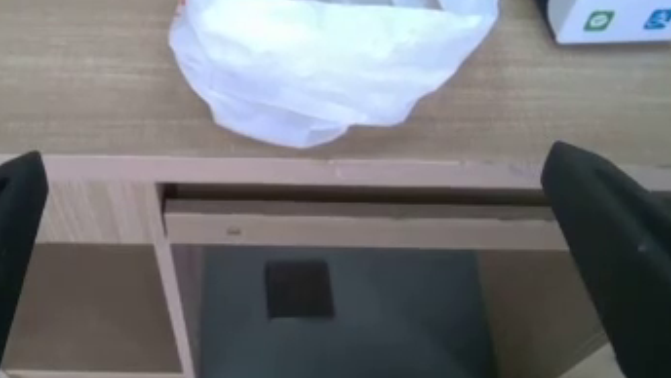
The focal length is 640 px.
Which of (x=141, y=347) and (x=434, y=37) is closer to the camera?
(x=434, y=37)

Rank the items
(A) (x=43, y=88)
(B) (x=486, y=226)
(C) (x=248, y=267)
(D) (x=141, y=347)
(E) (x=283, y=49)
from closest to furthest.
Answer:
1. (E) (x=283, y=49)
2. (A) (x=43, y=88)
3. (B) (x=486, y=226)
4. (D) (x=141, y=347)
5. (C) (x=248, y=267)

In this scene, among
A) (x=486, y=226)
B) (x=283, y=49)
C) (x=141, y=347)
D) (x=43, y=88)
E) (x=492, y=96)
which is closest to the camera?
(x=283, y=49)

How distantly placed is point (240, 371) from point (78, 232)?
61.3 centimetres

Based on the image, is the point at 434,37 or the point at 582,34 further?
the point at 582,34

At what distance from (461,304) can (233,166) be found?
2.758 feet

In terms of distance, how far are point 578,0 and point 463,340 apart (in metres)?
0.770

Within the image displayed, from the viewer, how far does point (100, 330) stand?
3.082 ft

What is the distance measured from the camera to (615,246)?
0.112 m

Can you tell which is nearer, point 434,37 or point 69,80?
point 434,37

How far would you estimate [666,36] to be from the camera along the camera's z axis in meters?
0.522

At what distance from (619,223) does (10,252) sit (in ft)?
0.329

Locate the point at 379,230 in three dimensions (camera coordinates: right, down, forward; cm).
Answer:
(3.3, 3.5, 54.1)

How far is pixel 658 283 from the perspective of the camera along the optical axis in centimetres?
10.1

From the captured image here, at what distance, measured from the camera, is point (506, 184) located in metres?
0.461

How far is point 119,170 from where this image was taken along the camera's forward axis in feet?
1.345

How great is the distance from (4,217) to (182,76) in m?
0.359

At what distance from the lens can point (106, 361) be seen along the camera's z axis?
3.009ft

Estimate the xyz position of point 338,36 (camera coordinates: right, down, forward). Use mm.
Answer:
(0, -88, 383)

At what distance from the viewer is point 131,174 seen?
0.413m

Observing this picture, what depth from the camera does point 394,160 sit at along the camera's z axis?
17.06 inches

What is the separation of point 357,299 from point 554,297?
34.1cm

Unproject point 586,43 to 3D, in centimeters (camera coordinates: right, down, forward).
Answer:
(18.3, -10.8, 52.2)
